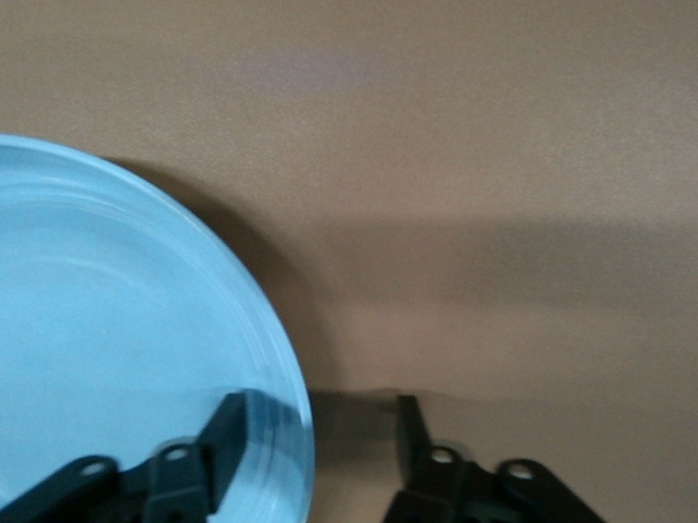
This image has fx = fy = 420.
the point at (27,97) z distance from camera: 14.9cm
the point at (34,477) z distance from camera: 16.6cm
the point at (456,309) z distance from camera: 15.4cm
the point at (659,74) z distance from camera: 13.8cm
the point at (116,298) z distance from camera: 15.3cm
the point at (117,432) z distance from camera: 16.1cm
